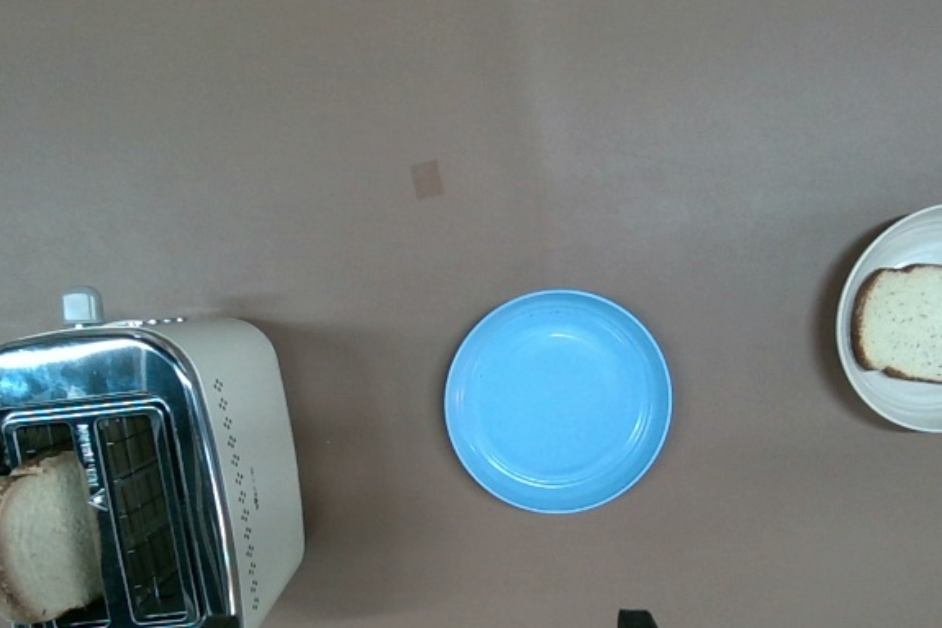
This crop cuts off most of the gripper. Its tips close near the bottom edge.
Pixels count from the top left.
Which is closest to the pincers, the toaster or the blue plate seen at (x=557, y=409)? Format: JSON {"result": "toaster"}
